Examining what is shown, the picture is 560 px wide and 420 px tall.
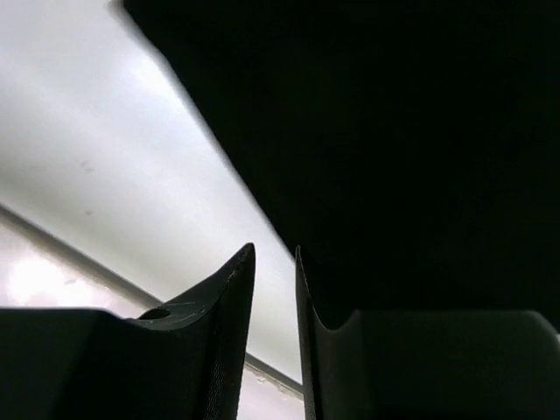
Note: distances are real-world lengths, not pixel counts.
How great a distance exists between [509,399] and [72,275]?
1.097 ft

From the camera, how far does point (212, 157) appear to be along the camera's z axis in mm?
220

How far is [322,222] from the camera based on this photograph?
0.224m

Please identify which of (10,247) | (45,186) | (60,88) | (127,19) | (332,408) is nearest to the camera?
(332,408)

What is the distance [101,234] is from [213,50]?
0.174 metres

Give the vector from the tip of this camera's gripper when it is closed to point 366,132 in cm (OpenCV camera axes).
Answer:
(4.9, -6.1, 4.1)

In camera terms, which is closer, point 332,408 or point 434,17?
point 332,408

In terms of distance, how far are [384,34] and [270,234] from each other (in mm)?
142

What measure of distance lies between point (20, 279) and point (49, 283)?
0.029 metres

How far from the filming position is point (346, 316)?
0.074 meters

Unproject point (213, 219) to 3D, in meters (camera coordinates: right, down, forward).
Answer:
(-0.053, 0.008, 0.245)

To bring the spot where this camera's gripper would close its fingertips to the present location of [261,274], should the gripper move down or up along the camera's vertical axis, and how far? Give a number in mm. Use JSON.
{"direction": "down", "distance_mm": 32}

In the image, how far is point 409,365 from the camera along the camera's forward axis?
31 millimetres

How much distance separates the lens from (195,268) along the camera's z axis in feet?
0.894

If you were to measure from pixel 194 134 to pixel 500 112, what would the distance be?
171mm

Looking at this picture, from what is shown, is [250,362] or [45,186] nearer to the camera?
[45,186]

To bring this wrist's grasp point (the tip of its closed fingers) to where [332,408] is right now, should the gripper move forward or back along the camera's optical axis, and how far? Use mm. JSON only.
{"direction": "back", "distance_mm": 88}

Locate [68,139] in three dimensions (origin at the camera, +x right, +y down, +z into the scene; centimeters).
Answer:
(-14.8, -4.6, 23.0)

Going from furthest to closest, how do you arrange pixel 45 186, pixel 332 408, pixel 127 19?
pixel 45 186
pixel 127 19
pixel 332 408

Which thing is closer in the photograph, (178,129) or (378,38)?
(378,38)

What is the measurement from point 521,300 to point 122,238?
29.0cm

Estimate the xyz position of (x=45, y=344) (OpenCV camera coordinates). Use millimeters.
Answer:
(-23, 13, 32)

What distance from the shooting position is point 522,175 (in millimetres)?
186

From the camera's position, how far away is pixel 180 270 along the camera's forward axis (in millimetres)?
277

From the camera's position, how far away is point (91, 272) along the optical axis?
0.289m

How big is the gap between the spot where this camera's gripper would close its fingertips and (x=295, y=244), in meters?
0.089

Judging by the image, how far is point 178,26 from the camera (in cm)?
17.9
